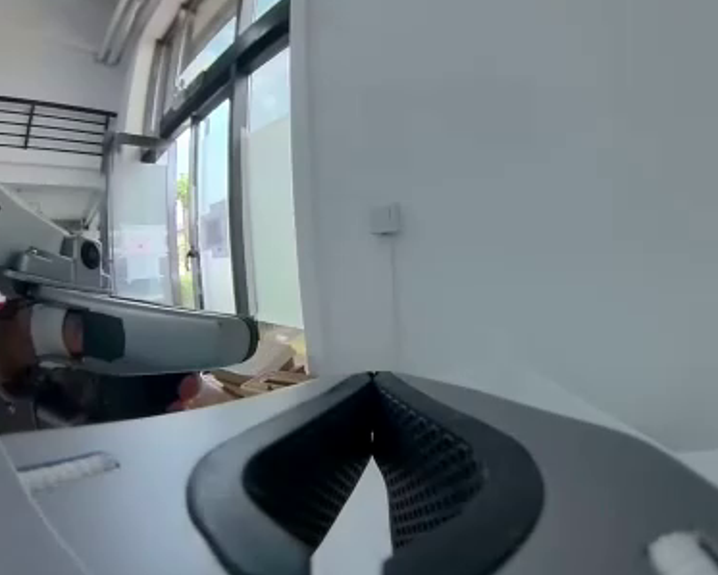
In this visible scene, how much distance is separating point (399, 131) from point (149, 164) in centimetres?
323.8

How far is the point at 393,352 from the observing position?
35.98 inches

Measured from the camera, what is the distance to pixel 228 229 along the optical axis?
206.2cm

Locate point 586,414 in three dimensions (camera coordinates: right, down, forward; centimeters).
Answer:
(54.7, 33.8, 59.7)

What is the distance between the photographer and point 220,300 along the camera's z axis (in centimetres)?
230.1

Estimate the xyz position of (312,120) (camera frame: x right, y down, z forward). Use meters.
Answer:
(-0.182, -0.619, 0.972)

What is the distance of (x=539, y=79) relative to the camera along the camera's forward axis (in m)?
0.52

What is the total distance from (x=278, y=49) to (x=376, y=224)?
163.6 centimetres

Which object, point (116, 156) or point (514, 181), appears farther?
point (116, 156)

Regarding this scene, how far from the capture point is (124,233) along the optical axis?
8.576 ft

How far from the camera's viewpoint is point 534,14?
47.5 cm

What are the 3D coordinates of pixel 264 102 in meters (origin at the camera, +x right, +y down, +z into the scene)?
(-0.655, -1.209, 1.664)

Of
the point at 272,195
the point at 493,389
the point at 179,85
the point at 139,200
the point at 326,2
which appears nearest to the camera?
the point at 493,389

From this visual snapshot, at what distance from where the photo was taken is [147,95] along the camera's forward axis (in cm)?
315.4

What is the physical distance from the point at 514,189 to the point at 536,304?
0.29m

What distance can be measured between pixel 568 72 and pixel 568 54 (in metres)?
0.05

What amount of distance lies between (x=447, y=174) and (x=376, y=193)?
23.5 cm

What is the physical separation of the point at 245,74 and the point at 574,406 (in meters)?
2.60

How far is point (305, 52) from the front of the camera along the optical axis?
3.108 feet

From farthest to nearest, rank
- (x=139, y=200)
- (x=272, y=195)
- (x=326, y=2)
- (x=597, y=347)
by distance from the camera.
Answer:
(x=139, y=200), (x=272, y=195), (x=326, y=2), (x=597, y=347)

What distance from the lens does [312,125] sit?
97.6 centimetres

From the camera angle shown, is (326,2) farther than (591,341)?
Yes
